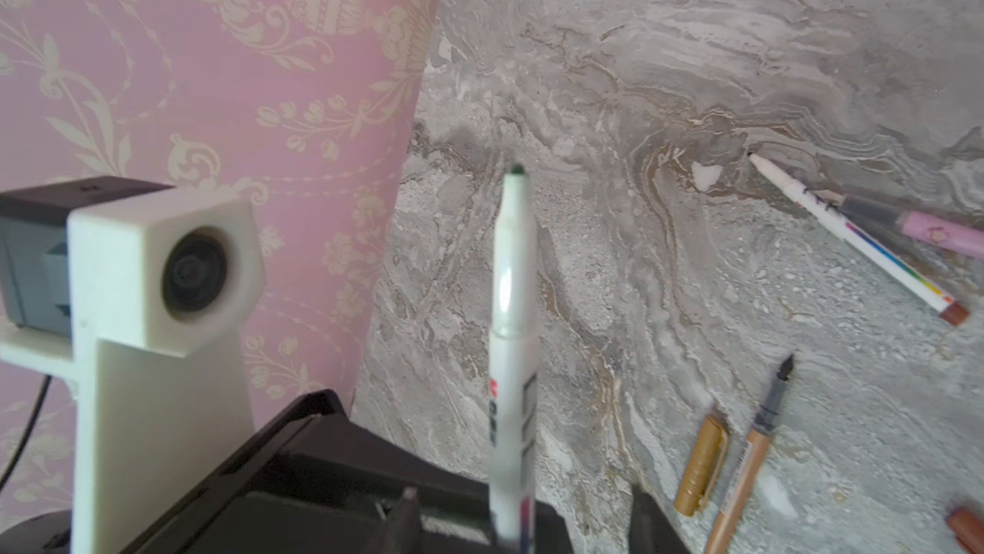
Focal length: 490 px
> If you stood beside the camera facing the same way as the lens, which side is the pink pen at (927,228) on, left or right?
right
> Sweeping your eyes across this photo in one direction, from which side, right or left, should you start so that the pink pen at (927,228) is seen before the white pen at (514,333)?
right
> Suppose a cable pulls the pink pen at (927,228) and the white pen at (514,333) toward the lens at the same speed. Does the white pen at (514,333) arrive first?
yes
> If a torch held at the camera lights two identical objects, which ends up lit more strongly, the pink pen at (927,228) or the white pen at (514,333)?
the white pen
